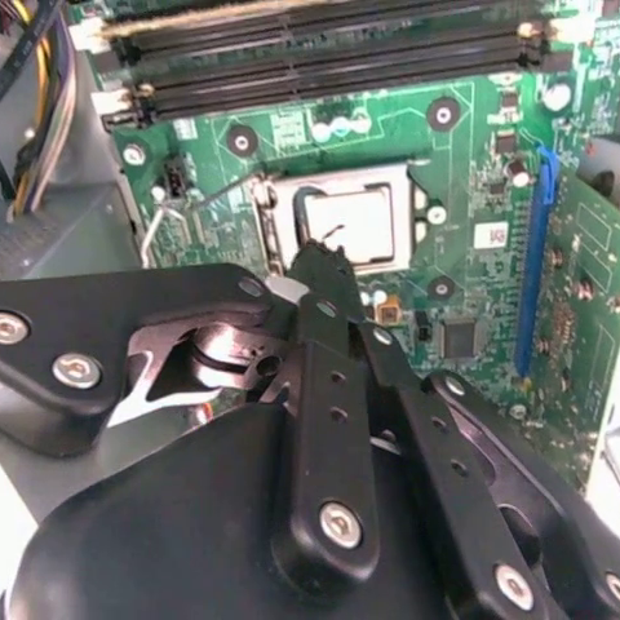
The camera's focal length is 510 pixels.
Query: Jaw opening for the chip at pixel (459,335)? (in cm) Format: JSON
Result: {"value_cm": 1.7}
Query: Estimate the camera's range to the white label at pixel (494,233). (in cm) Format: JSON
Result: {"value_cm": 20.9}
